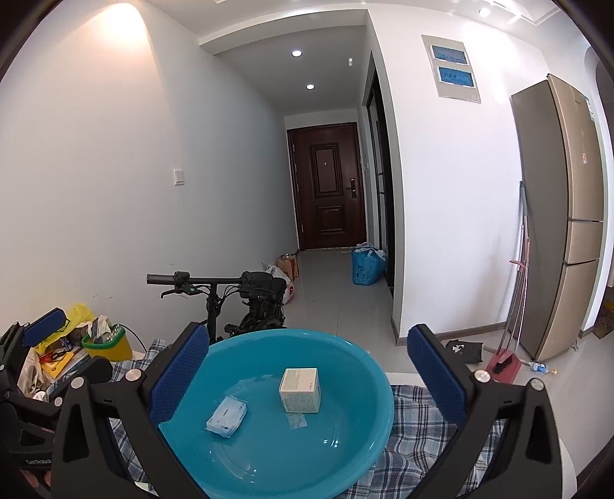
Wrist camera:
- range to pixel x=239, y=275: 2.00 metres
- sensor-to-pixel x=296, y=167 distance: 3.95 metres
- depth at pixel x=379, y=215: 2.95 metres
